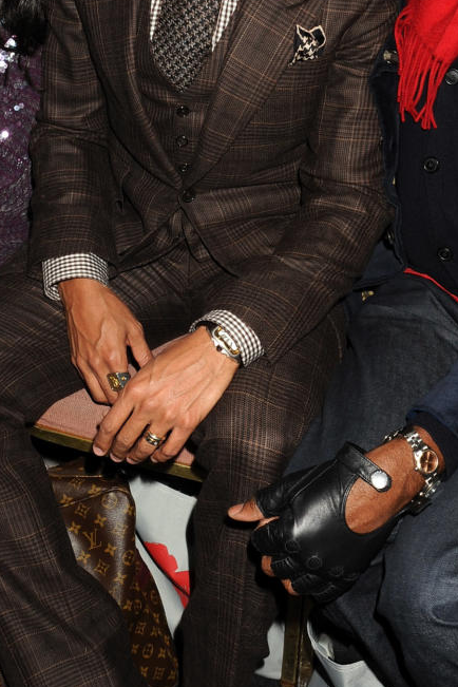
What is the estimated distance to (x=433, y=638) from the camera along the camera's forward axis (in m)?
1.93

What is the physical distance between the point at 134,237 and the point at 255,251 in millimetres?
246

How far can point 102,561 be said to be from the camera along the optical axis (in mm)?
2278

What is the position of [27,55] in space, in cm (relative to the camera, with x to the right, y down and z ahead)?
(-39, -55, 232)

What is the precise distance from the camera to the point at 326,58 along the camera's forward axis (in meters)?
2.10

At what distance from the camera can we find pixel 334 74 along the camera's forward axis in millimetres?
2142

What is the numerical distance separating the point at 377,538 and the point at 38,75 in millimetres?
1105

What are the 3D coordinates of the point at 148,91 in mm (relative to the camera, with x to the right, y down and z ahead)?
(-144, -449, 2153)

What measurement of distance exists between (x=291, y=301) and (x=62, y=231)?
450 millimetres

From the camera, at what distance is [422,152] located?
2123 millimetres

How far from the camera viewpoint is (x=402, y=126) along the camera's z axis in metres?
2.15

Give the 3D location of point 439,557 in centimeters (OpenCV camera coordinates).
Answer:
(33, 33, 193)

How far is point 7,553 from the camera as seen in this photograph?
81.9 inches

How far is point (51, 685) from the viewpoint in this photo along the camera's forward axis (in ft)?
6.93

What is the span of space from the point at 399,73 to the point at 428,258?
13.6 inches

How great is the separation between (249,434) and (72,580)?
1.35 feet

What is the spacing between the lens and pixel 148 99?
7.12 feet

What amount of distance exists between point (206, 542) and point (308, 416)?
0.89 feet
